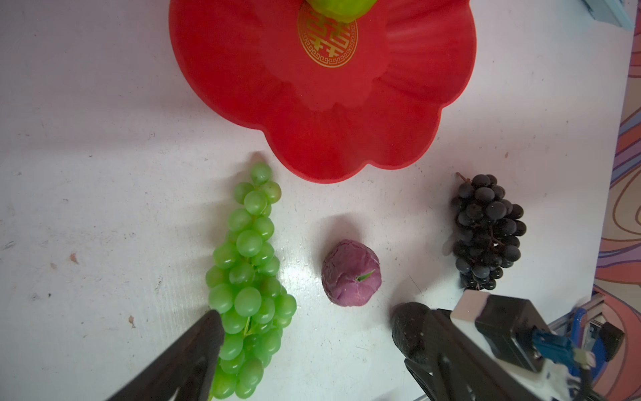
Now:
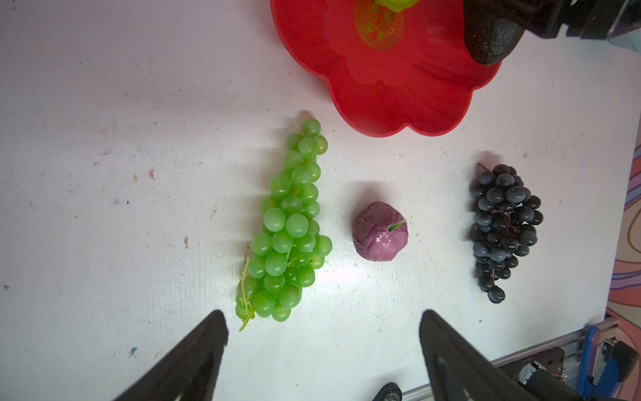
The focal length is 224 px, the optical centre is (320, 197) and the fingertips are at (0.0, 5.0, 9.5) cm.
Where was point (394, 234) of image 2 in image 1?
[365, 282]
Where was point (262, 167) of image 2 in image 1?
[209, 224]
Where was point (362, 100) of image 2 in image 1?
[315, 137]
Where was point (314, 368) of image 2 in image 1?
out of view
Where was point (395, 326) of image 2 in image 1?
[380, 353]
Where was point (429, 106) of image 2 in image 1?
[394, 132]
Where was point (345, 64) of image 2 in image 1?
[293, 91]
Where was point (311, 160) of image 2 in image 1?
[263, 213]
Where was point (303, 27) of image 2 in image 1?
[233, 58]
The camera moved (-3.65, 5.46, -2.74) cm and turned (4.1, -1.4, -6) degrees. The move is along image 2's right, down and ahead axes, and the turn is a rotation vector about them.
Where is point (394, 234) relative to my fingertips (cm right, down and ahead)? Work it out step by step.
In image 1: (365, 282)
Lens distortion: small
Without the rotation = (365, 282) rotated by (-4.1, 1.4, 6) degrees = (362, 306)
Parallax in y = 306 − 234 = 72 px
Pixels from centre = 306 − 197 = 109 px
Depth = (focal length × move down − pixels from centre × move ahead) / parallax = (224 × 5.46 − 109 × (-2.74)) / 72 = (1223.04 − (-298.66)) / 72 = 1521.7 / 72 = 21.1 cm
Right of the camera ≈ 6.9 cm
Down from the camera ≈ 3.3 cm
From the fingertips = (right, down, depth) − fingertips = (6.9, 3.3, 21.1) − (0.0, 5.0, 9.5) = (6.9, -1.7, 11.6) cm
Between the fingers? no
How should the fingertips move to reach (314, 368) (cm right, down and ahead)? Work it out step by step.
In image 1: out of view, so can't triangulate
Depth ≈ 27.3 cm
Right of the camera ≈ -0.7 cm
Down from the camera ≈ 19.5 cm
From the fingertips = (right, down, depth) − fingertips = (-0.7, 19.5, 27.3) − (0.0, 5.0, 9.5) = (-0.7, 14.5, 17.8) cm
Between the fingers? no
